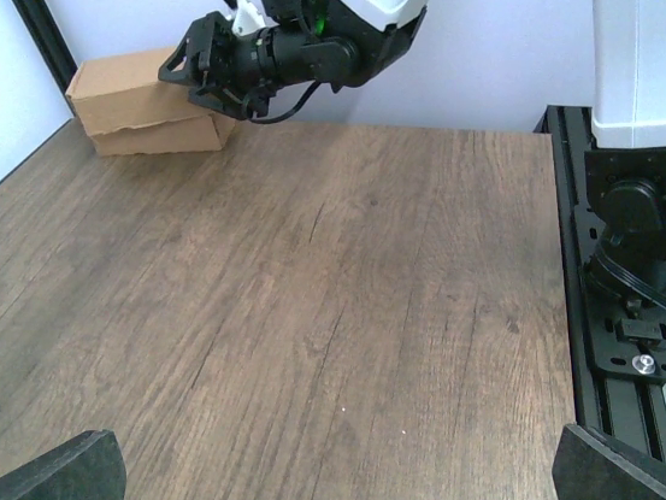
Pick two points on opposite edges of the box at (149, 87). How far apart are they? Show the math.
Physical size: about 12.7 cm
Edge pixels: (148, 51), (152, 152)
Size in pixels = sqrt((152 - 148)^2 + (152 - 51)^2) = 101 px
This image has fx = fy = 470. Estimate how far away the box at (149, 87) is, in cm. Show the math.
Depth = focal length * physical size / size in pixels = 470 * 12.7 / 101 = 59.1 cm
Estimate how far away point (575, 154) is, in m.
0.55
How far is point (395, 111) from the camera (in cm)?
68.4
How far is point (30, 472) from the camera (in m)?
0.07
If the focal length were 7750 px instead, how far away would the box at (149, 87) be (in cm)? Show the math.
Depth = focal length * physical size / size in pixels = 7750 * 12.7 / 101 = 974.5 cm
